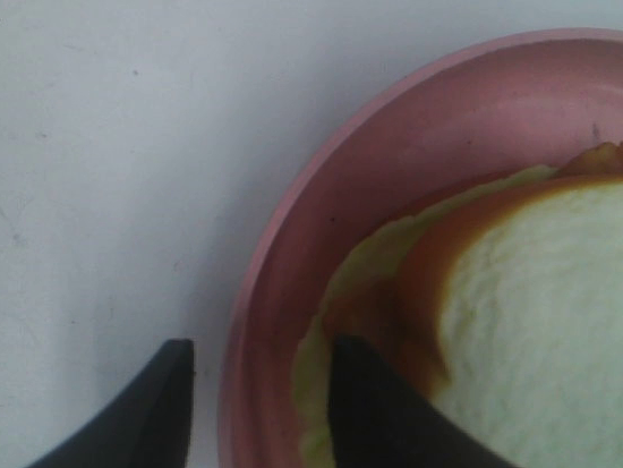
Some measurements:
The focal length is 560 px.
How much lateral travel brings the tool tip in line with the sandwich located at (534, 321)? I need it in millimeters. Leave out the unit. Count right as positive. 65
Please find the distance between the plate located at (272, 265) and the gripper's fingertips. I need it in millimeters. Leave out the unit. 42
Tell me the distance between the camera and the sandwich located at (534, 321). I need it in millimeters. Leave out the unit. 136
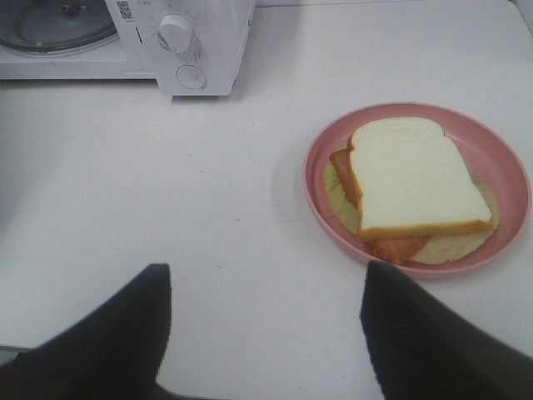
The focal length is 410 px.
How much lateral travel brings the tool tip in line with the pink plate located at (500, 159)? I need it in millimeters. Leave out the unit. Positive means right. 238
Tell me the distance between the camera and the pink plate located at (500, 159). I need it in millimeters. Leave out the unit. 418
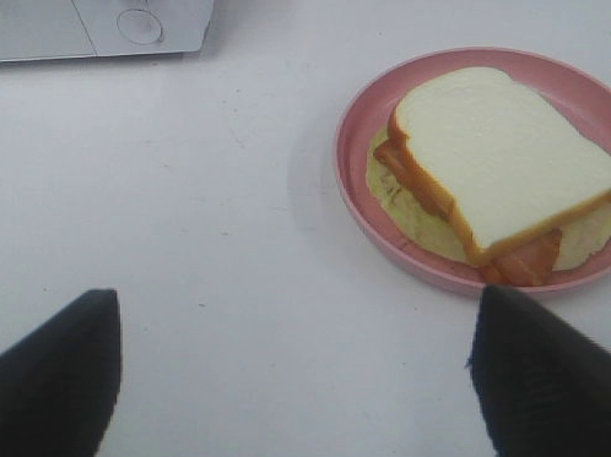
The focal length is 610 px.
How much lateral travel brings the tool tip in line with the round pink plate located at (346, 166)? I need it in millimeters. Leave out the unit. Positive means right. 40
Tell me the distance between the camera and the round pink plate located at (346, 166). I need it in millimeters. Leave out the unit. 423
